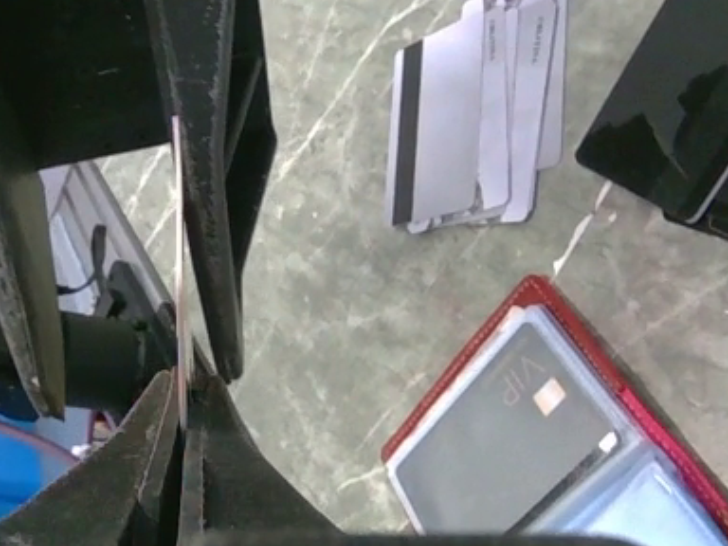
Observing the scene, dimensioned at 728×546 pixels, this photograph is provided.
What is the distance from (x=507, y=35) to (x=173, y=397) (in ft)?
0.85

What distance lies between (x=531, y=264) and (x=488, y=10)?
0.11 m

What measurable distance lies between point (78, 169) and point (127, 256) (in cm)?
18.4

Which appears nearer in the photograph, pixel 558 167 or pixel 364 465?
pixel 558 167

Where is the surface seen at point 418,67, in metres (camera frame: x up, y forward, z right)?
(0.092, 0.381, 0.022)

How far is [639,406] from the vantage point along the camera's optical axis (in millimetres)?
266

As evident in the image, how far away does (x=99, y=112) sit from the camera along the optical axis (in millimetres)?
196

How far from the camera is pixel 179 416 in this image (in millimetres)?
117

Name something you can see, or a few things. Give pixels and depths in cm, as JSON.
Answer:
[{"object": "dark card", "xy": [522, 433], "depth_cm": 29.0}]

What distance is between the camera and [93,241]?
65.9 centimetres

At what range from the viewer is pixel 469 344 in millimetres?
325

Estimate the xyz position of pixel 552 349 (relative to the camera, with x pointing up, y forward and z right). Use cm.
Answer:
(-2.6, 28.8, 6.1)

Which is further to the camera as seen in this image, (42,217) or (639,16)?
(639,16)

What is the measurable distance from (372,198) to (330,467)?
0.417 feet

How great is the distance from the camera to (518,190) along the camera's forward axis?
1.065 feet

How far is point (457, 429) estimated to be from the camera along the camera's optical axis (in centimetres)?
31.3

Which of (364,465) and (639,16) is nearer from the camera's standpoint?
(639,16)

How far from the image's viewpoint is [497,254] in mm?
329
